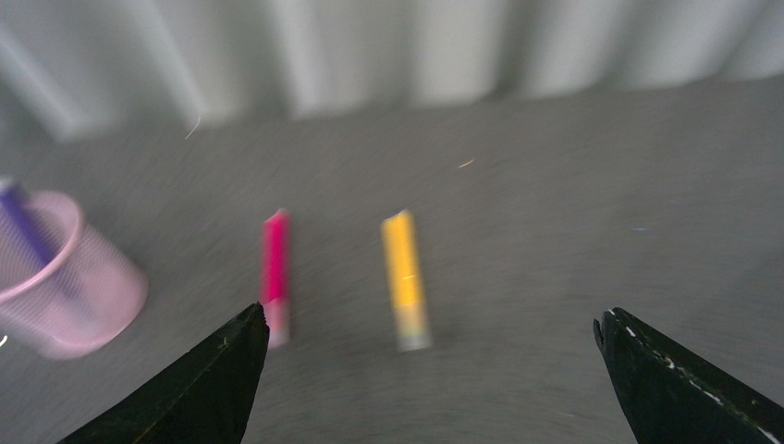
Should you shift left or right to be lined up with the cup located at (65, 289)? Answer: left
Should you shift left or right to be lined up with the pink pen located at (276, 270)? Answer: left
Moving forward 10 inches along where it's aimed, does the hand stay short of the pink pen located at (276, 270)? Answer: No
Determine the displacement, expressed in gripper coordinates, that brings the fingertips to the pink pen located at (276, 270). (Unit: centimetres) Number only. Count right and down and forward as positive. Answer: (-10.2, 13.5, 21.0)
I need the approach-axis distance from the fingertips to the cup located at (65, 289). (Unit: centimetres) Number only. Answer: 13.9
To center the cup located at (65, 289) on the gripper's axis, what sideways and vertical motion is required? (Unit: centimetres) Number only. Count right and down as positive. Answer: (-22.2, 10.1)
